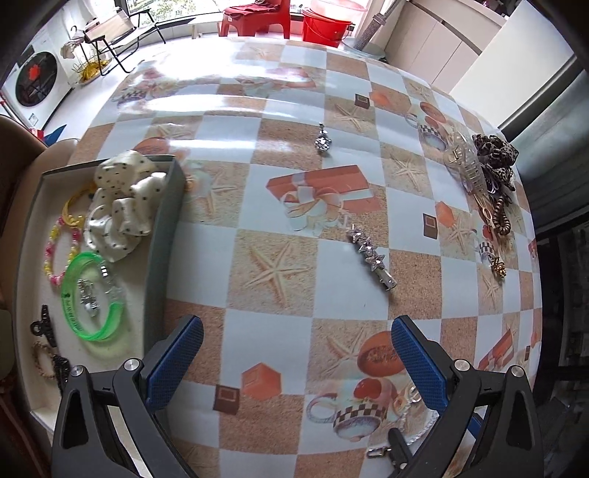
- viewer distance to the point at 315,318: 17.1 centimeters
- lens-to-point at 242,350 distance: 15.7 centimeters
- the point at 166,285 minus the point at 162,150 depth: -2.8 centimeters
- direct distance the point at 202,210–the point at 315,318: 12.8 centimeters
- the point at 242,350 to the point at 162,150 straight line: 20.6 centimeters
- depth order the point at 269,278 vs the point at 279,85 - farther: the point at 279,85
